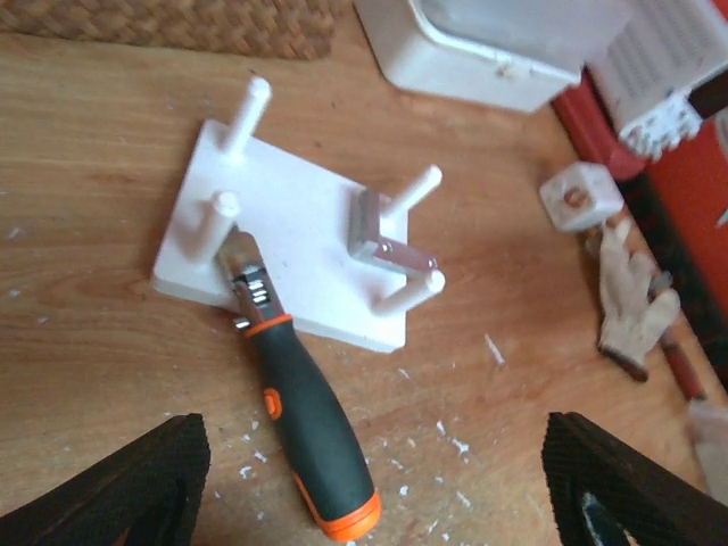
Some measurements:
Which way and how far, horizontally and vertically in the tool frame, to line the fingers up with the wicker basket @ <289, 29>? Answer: left: 65 millimetres, up: 98 millimetres
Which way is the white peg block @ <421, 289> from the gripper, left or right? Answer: right
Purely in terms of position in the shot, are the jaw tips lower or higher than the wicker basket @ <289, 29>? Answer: lower
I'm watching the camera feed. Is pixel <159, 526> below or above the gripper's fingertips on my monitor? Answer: below
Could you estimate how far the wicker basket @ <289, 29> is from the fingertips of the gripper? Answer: 323 millimetres
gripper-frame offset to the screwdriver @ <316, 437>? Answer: left: 29 millimetres, down: 94 millimetres, forward: 92 millimetres
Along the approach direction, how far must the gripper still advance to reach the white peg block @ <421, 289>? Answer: 158 millimetres
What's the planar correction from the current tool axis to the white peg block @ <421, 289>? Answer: right: 26 millimetres, down: 45 millimetres
